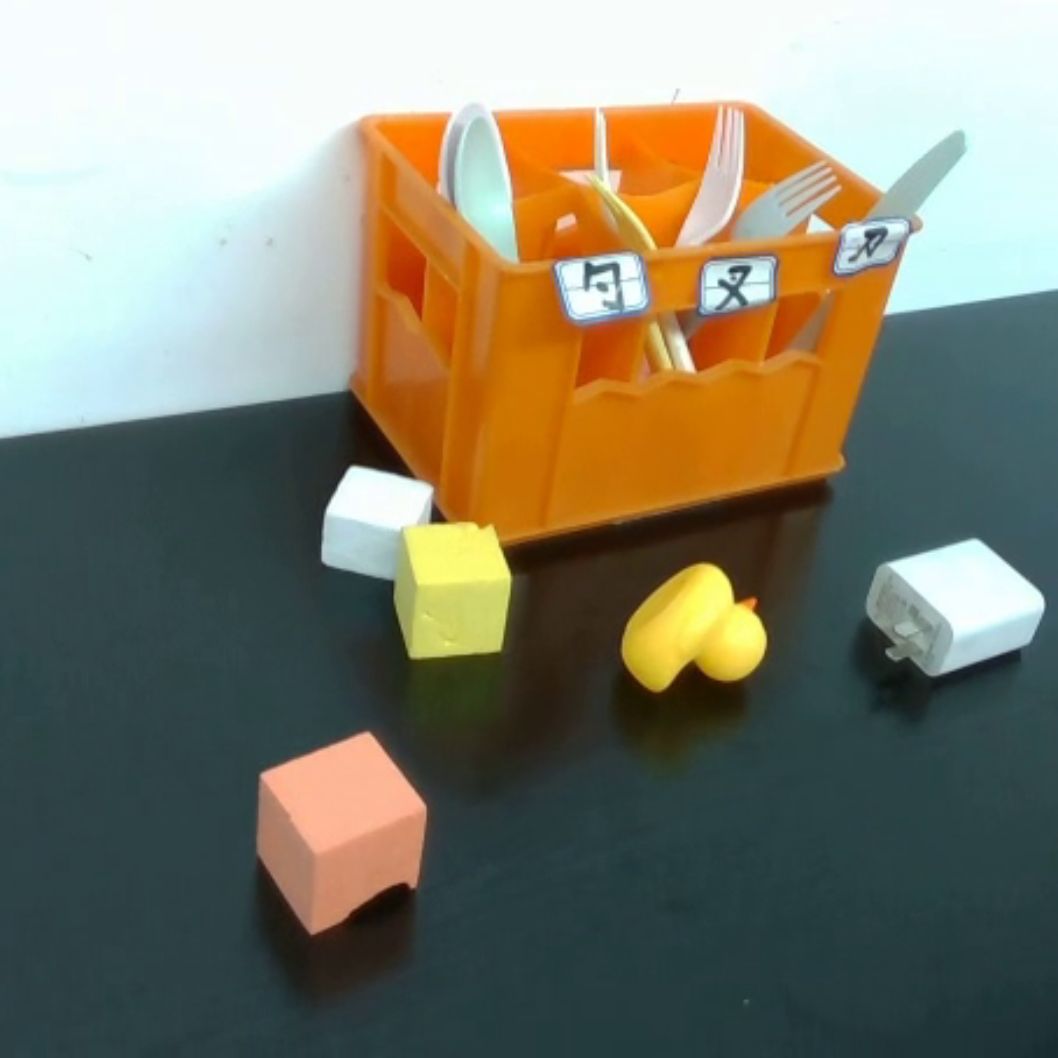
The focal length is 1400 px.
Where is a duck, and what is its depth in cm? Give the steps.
Pixel: (690, 621)
Edges: (647, 688), (736, 599)
Apparent size = sqrt((736 - 647)**2 + (688 - 599)**2) = 126 px
True size ~ 4.8 cm
Distance = focal length * true size / apparent size = 1400 * 4.8 / 126 = 53.3 cm
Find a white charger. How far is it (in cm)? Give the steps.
Pixel: (951, 604)
Edges: (879, 628), (1031, 585)
Apparent size = sqrt((1031 - 879)**2 + (628 - 585)**2) = 158 px
True size ~ 6.4 cm
Distance = focal length * true size / apparent size = 1400 * 6.4 / 158 = 56.7 cm
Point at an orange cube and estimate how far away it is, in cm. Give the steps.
Pixel: (339, 837)
Edges: (267, 864), (414, 792)
Apparent size = sqrt((414 - 267)**2 + (864 - 792)**2) = 164 px
True size ~ 5.0 cm
Distance = focal length * true size / apparent size = 1400 * 5.0 / 164 = 42.7 cm
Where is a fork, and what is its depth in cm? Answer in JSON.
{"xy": [718, 194], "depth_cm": 60.6}
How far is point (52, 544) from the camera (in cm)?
54.1
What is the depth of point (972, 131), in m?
0.79
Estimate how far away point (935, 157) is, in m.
0.58
